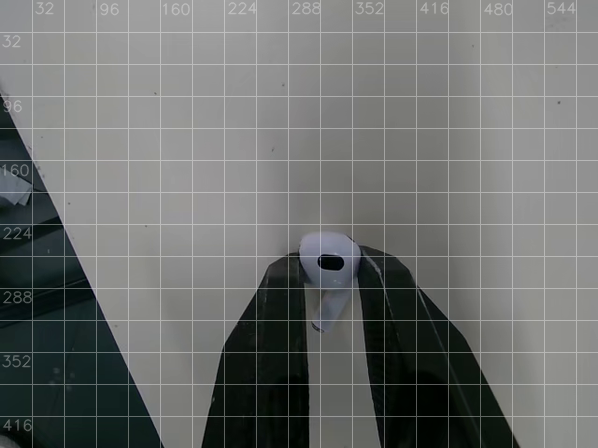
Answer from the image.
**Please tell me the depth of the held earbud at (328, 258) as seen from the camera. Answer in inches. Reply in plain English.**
Depth: 3.6 inches.

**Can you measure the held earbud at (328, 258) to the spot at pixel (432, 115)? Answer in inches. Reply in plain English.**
That's roughly 1.9 inches.

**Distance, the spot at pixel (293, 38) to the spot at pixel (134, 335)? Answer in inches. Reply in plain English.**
Looks like 4.0 inches.

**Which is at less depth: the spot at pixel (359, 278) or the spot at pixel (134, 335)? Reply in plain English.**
The spot at pixel (359, 278) is in front.

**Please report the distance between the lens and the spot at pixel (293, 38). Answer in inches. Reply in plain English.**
Looks like 3.6 inches.

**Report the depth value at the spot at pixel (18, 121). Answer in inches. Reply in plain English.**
Roughly 4.0 inches.

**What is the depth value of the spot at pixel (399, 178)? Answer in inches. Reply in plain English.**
Somewhere near 4.1 inches.

